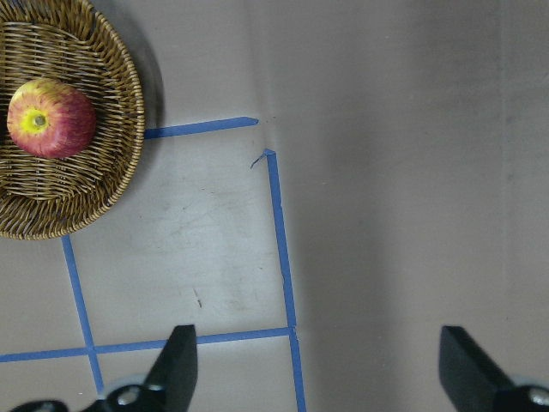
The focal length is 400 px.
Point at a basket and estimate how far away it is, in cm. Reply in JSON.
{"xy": [111, 180], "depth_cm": 40.4}
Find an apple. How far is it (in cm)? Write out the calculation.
Location: (49, 118)
Endpoints: (44, 157), (59, 82)
Size in the image = √((59 - 44)² + (157 - 82)²) = 76 px
Physical size ≈ 6.8 cm
Distance from the camera = focal length × physical size / size in the image = 400 × 6.8 / 76 = 35.8 cm
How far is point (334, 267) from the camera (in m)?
0.434
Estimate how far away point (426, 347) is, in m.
0.448
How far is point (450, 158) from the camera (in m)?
0.409
